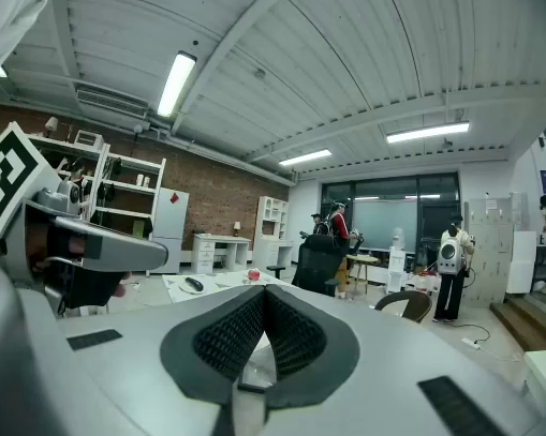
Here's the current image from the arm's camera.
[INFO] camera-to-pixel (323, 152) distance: 2.72 metres
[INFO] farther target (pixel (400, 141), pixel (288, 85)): pixel (400, 141)
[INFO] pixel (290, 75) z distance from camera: 1.52 metres
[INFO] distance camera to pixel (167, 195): 2.43 metres
